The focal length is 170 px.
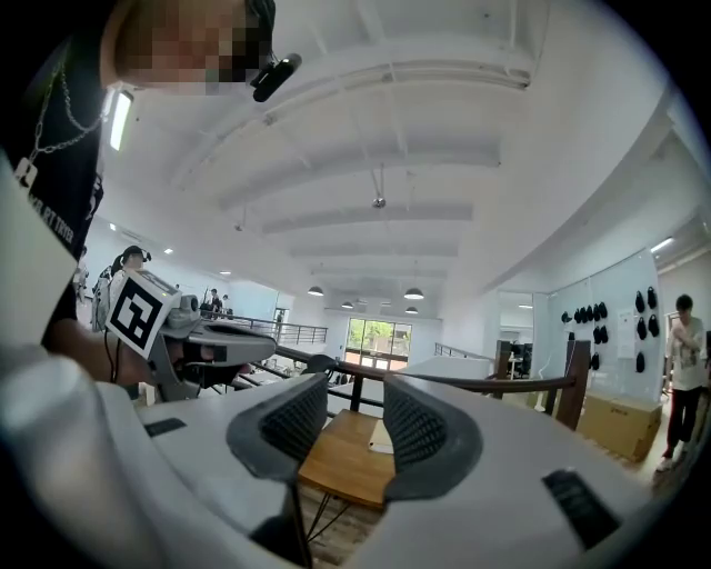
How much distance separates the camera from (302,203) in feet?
11.282

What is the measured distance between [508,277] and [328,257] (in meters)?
4.864

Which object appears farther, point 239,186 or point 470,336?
point 470,336

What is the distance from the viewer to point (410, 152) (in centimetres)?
195.5

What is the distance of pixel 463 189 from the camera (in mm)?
2406

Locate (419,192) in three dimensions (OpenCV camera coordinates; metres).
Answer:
(1.173, -1.785, 2.762)

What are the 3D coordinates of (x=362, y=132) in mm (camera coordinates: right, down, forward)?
(85, -2087, 1763)

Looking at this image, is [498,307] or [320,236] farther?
[320,236]

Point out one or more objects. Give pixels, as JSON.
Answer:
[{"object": "table", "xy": [338, 461]}]

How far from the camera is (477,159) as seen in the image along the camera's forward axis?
1652 mm

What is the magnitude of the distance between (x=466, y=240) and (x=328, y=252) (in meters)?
3.931

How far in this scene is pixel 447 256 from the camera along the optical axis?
4305mm

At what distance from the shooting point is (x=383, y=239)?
4.437m

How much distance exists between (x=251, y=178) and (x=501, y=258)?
174.46 inches

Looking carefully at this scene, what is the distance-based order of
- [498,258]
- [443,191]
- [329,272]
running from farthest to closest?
[329,272], [443,191], [498,258]

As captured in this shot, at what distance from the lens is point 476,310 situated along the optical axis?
329.1 cm

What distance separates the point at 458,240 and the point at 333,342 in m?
5.785

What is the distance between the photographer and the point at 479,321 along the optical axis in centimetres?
304.3
